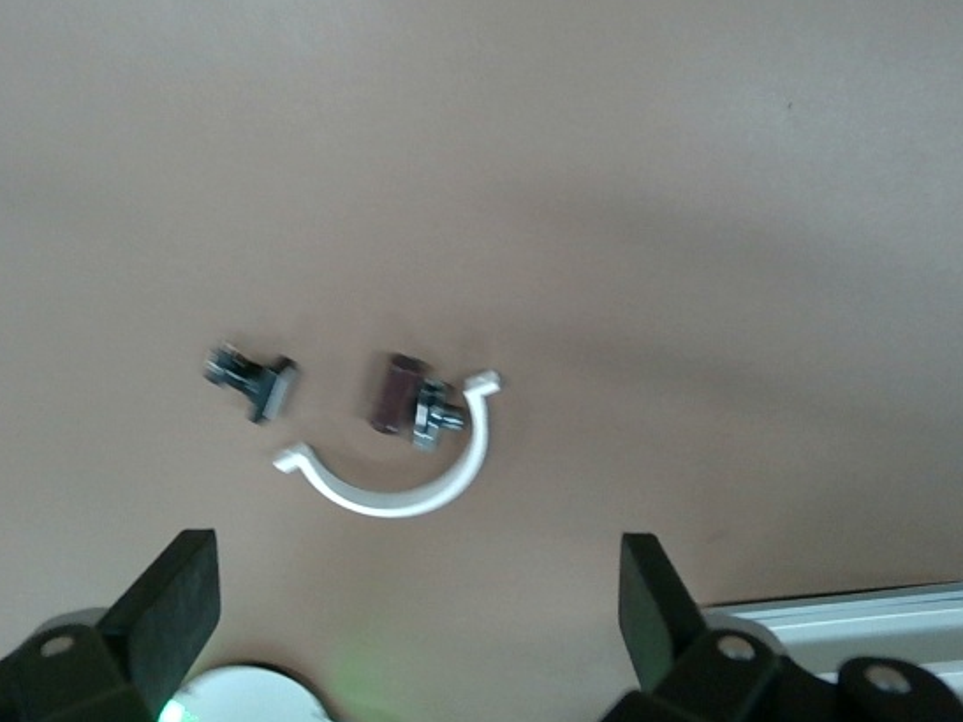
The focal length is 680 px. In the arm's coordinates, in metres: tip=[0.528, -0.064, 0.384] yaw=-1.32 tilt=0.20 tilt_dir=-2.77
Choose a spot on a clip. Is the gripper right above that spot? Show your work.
Clip: pixel (405, 504)
Where the gripper would land: (435, 253)
Offset right in the picture: about -0.031 m
Offset up in the picture: about -0.220 m
Picture right, in the arm's axes = (cos(yaw), sin(yaw)) = (cos(-1.32), sin(-1.32)) = (0.248, -0.969)
Picture up, in the arm's axes = (-sin(yaw), cos(yaw)) = (0.969, 0.248)
Move = offset right * picture right + offset up * picture up = -0.031 * (0.248, -0.969) + (-0.220) * (0.969, 0.248) = (-0.221, -0.025) m
New position = tip + move = (0.528, -0.064) + (-0.221, -0.025) = (0.307, -0.089) m
Length of the move = sqrt((-0.221)^2 + (-0.025)^2) = 0.222 m
Lined up (within 0.02 m)? 0.222 >= 0.02, so no
